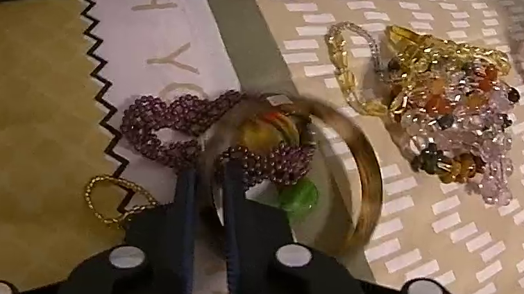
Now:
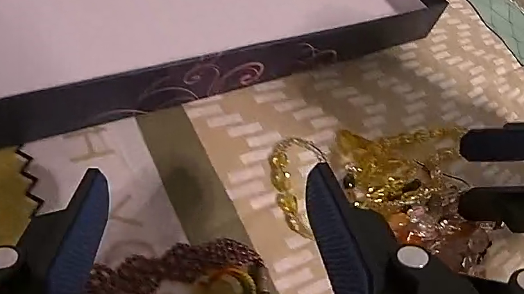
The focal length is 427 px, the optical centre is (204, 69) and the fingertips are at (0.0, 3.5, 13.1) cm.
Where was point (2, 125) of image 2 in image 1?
out of view
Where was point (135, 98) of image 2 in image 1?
out of view
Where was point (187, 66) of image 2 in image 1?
out of view
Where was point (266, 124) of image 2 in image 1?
[322, 6]
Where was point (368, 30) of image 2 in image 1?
out of view
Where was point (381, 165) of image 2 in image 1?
[429, 61]
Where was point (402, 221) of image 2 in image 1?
[448, 111]
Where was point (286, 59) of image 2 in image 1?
out of view
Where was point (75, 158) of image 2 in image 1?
[137, 7]
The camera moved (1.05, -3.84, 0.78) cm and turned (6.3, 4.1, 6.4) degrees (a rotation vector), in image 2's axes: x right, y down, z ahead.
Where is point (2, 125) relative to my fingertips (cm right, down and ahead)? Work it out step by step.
Match in image 1: out of view, so can't triangulate
Depth by eye ≈ 14.5 cm
Right of the camera ≈ -7.5 cm
Down from the camera ≈ 2.1 cm
From the fingertips = (right, down, depth) - fingertips = (-7.5, 2.1, 14.5) - (0.0, 3.5, 13.1) = (-7.5, -1.4, 1.4) cm
Would the fingertips close on that exact spot? no
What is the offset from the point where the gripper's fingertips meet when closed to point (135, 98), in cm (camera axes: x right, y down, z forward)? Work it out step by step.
Match in image 1: out of view, so can't triangulate
Depth by eye ≈ 16.9 cm
Right of the camera = (x - centre x) * depth / focal length = (135 - 204) * 16.9 / 427 = -2.7 cm
Down from the camera = (y - centre y) * depth / focal length = (98 - 69) * 16.9 / 427 = 1.1 cm
From the fingertips = (right, down, depth) - fingertips = (-2.7, 1.1, 16.9) - (0.0, 3.5, 13.1) = (-2.7, -2.4, 3.8) cm
Would the fingertips close on that exact spot? no
